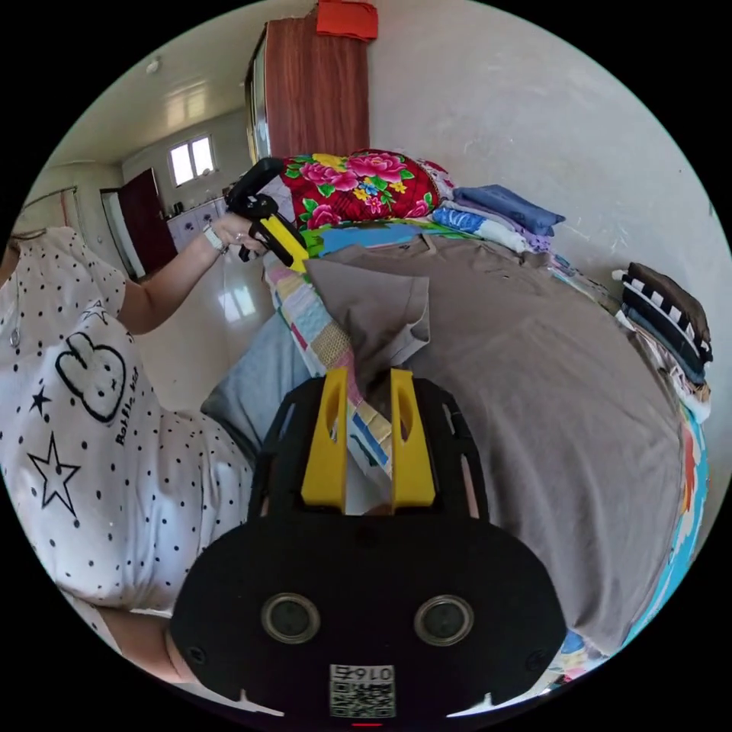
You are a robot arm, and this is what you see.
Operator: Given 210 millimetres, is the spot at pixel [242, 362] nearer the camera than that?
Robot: nope
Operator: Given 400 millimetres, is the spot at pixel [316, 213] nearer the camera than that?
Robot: nope
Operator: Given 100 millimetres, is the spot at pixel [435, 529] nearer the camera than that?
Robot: yep
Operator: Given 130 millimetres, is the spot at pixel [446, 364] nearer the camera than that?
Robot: nope
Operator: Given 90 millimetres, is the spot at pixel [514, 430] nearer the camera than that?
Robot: nope
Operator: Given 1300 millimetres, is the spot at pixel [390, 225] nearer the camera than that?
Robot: yep
